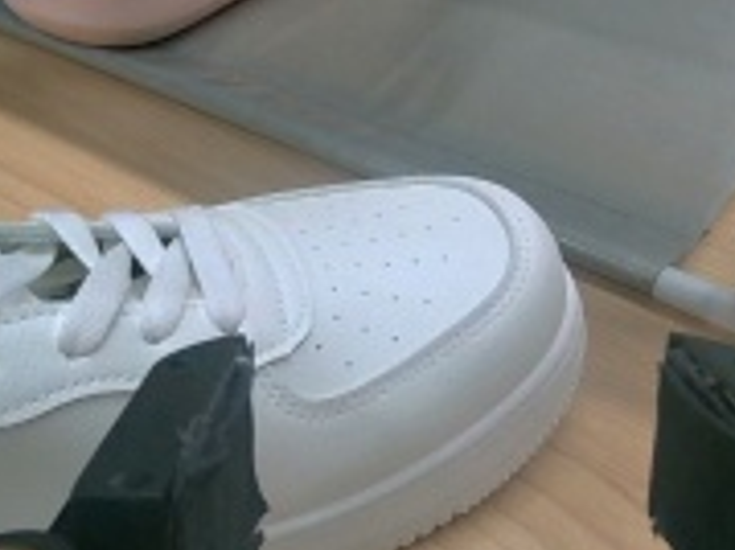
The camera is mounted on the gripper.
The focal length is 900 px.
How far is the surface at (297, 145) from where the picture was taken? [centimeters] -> 35.2 cm
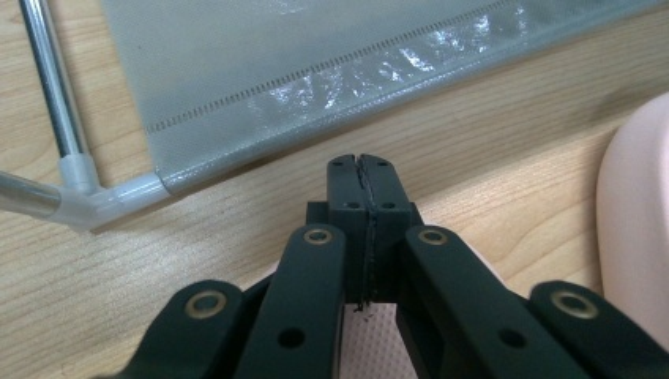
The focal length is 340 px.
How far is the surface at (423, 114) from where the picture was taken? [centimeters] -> 14.8 cm
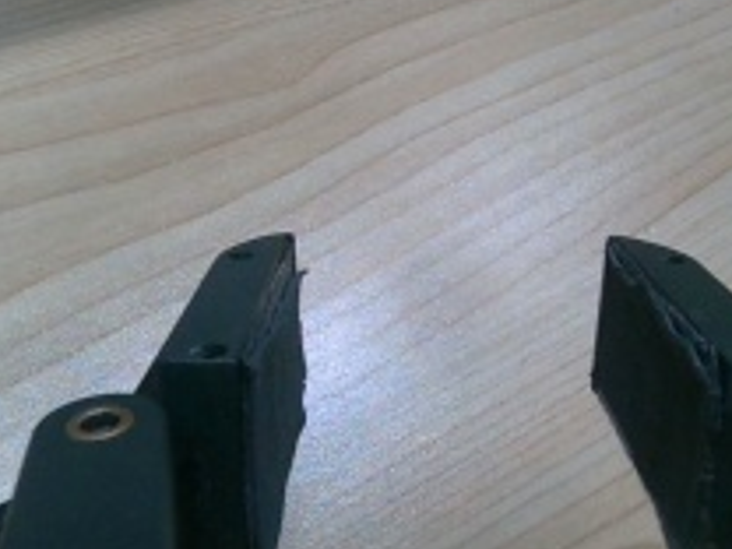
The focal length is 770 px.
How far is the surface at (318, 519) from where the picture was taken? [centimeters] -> 12.6 cm
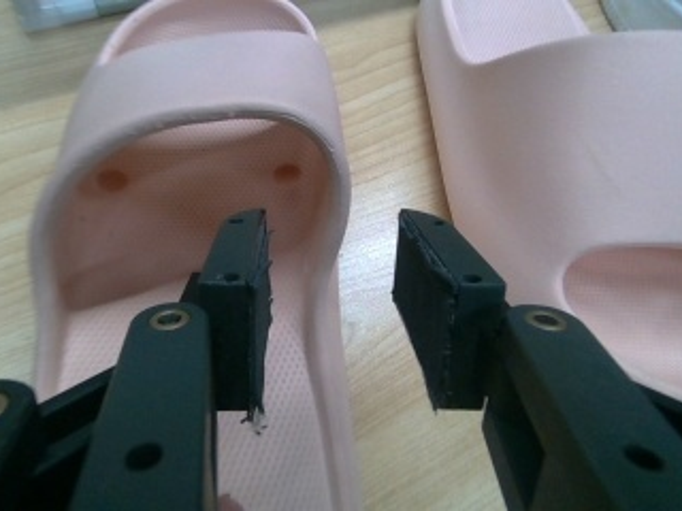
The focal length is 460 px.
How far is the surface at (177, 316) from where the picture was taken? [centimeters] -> 7.5 cm
